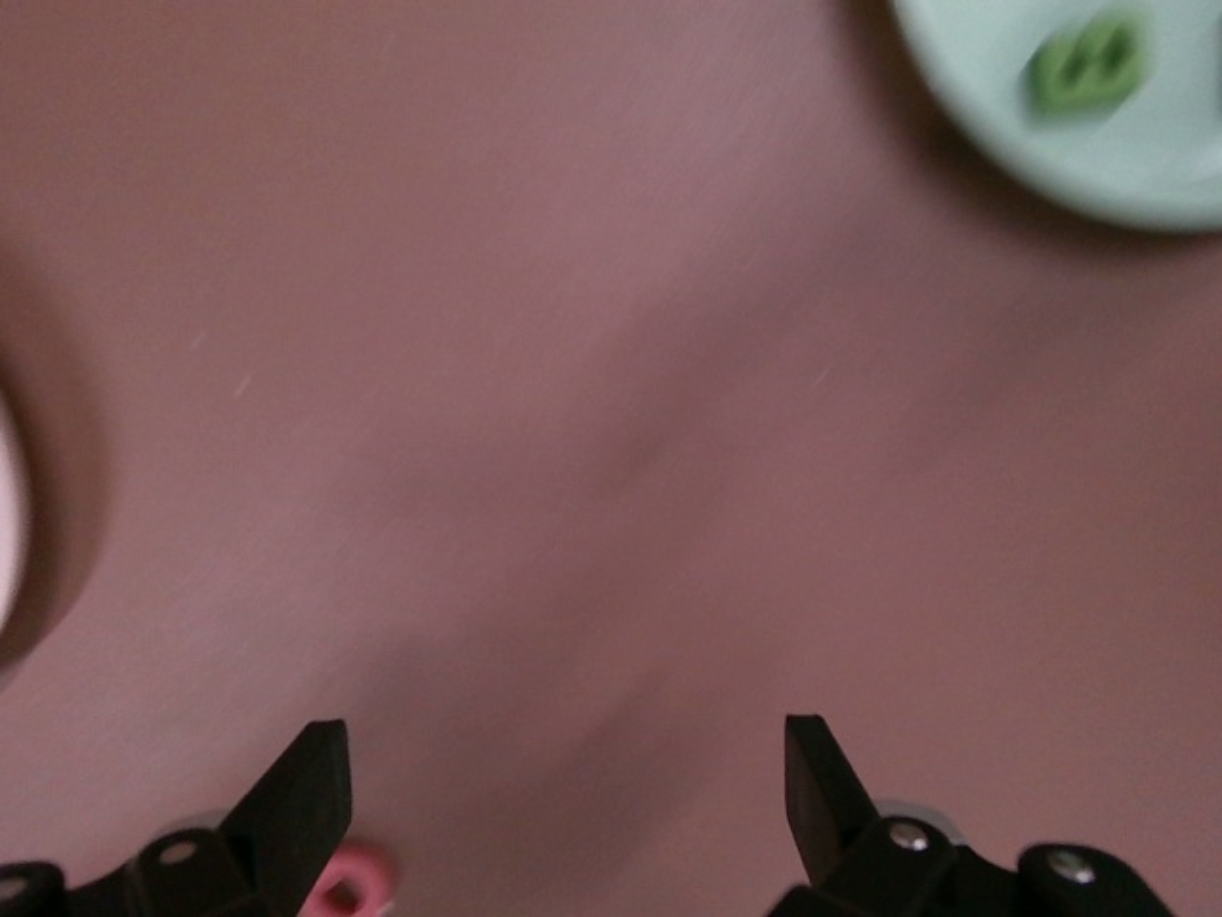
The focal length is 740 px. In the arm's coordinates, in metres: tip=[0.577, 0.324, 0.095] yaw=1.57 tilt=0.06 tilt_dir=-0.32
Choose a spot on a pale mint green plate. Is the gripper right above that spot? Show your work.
Pale mint green plate: at (1138, 163)
Spot straight below the gripper: (587, 583)
Gap right in the picture ≈ 0.175 m
Gap up in the picture ≈ 0.136 m
Picture right, in the arm's axes = (cos(yaw), sin(yaw)) = (cos(1.57), sin(1.57)) = (0.001, 1.000)
Picture up, in the arm's axes = (-sin(yaw), cos(yaw)) = (-1.000, 0.001)
Move = gap right · picture right + gap up · picture up = 0.175 · (0.001, 1.000) + 0.136 · (-1.000, 0.001) = (-0.136, 0.175) m
New position = tip + move = (0.577, 0.324) + (-0.136, 0.175) = (0.441, 0.499) m
Distance to move = √((-0.136)² + 0.175²) = 0.222 m
Lined up (within 0.02 m)? 0.222 ≥ 0.02, so no
